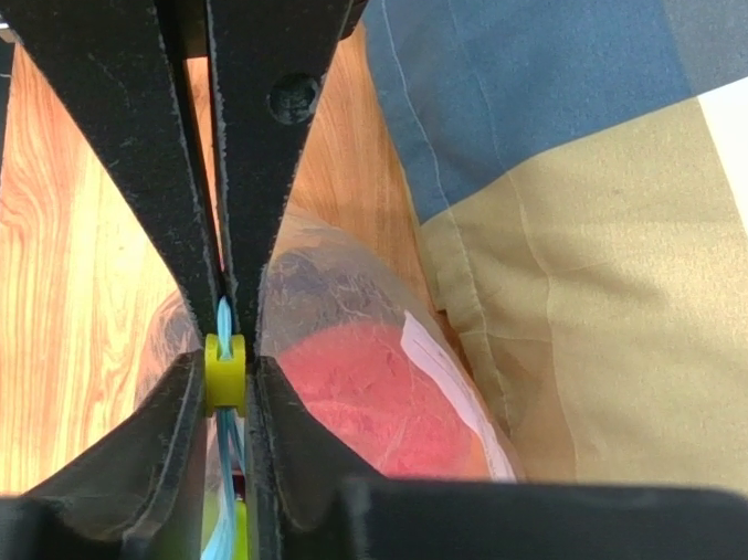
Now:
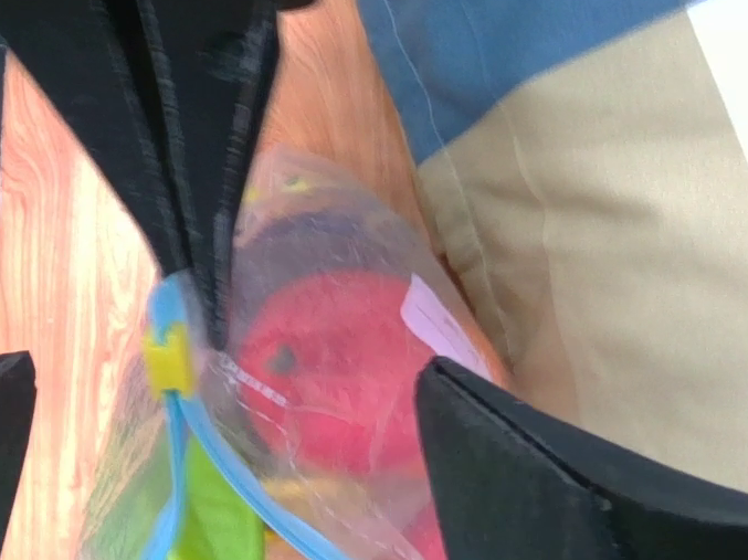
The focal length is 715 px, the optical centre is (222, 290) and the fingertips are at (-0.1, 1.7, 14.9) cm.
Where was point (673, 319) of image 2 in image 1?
[674, 400]
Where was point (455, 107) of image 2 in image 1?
[462, 170]
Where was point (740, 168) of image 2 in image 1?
[747, 258]
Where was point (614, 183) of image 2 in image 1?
[621, 261]
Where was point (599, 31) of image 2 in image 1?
[611, 111]
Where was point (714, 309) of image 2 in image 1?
[715, 394]
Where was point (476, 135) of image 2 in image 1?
[482, 200]
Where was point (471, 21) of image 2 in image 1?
[483, 90]
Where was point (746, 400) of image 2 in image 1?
[743, 485]
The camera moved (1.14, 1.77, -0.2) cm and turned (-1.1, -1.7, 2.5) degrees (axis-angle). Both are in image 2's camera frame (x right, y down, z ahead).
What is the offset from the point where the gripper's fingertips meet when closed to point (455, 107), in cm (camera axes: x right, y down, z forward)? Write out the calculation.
In image 1: (462, 170)
Lens distortion: small
With the camera's turn undone = (462, 170) rotated by (1.1, 1.7, -2.5) degrees = (481, 144)
Disparity in y = 144 − 107 = 37 px
Pixels from centre = 144 − 290 = -146 px
Depth = (focal length × move down − pixels from centre × move ahead) / disparity = (715 × 1.77 − (-146) × (-0.2)) / 37 = (1265.55 − 29.2) / 37 = 1236.35 / 37 = 33.4 cm
Right of the camera = (x − centre x) × depth / focal length = (455 − 222) × 33.4 / 715 = 10.9 cm
Down from the camera = (y − centre y) × depth / focal length = (107 − 290) × 33.4 / 715 = -8.5 cm
From the fingertips = (right, down, depth) − fingertips = (10.9, -8.5, 33.4) − (-0.1, 1.7, 14.9) = (11.0, -10.2, 18.5) cm
Between the fingers? no
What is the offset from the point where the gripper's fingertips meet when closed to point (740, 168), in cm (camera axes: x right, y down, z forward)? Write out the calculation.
In image 1: (747, 258)
Lens distortion: small
With the camera's turn undone = (747, 258) rotated by (1.1, 1.7, -2.5) degrees = (779, 219)
Disparity in y = 219 − 168 = 51 px
Pixels from centre = 219 − 290 = -71 px
Depth = (focal length × move down − pixels from centre × move ahead) / disparity = (715 × 1.77 − (-71) × (-0.2)) / 51 = (1265.55 − 14.2) / 51 = 1251.35 / 51 = 24.5 cm
Right of the camera ≈ 18.0 cm
Down from the camera ≈ -4.3 cm
From the fingertips = (right, down, depth) − fingertips = (18.0, -4.3, 24.5) − (-0.1, 1.7, 14.9) = (18.1, -6.0, 9.6) cm
Between the fingers? no
